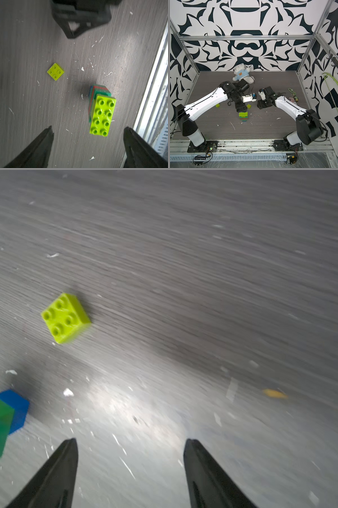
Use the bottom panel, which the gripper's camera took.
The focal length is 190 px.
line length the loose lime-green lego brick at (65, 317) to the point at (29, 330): 2.6 in
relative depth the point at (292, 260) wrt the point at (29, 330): -1.2 in
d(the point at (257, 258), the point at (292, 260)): 0.9 in
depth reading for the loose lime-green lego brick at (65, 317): 6.2 in
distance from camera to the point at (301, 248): 6.1 in
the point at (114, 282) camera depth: 6.7 in
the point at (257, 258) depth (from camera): 6.2 in
